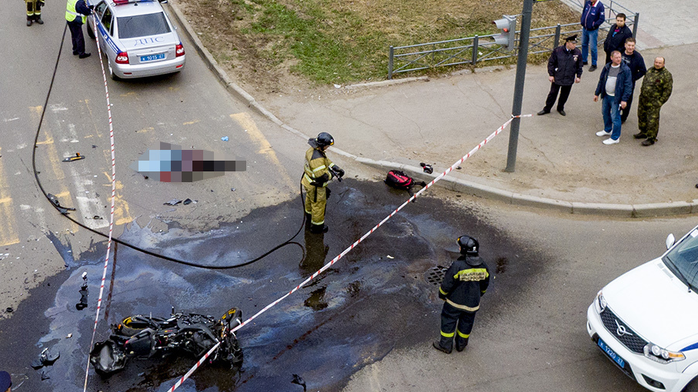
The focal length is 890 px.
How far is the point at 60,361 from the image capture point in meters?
10.3

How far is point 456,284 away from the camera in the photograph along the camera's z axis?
9.92 metres

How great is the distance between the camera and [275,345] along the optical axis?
10.7 meters

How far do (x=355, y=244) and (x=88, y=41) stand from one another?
925cm

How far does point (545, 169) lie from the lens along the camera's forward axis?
14.5 metres

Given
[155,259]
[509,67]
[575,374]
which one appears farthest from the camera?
[509,67]

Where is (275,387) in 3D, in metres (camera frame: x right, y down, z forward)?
(-0.84, 2.14, 10.04)

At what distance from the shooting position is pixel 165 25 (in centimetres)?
1705

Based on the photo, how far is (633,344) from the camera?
972 centimetres

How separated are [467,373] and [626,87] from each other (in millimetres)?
6447

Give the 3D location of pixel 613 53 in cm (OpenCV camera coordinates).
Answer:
(433, -236, 1486)

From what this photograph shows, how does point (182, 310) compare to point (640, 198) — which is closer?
point (182, 310)

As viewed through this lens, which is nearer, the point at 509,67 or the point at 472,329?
the point at 472,329

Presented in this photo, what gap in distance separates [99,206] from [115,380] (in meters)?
3.97

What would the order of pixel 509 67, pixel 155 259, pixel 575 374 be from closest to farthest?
1. pixel 575 374
2. pixel 155 259
3. pixel 509 67

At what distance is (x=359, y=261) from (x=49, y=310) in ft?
13.5

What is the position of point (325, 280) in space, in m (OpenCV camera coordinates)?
(-0.32, 1.10, 11.83)

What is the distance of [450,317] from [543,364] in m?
1.20

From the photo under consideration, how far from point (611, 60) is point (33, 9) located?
12.2m

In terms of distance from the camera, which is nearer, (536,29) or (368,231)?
(368,231)

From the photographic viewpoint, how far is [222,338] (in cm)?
1026

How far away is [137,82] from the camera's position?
17217mm

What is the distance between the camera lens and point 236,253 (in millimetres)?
12359
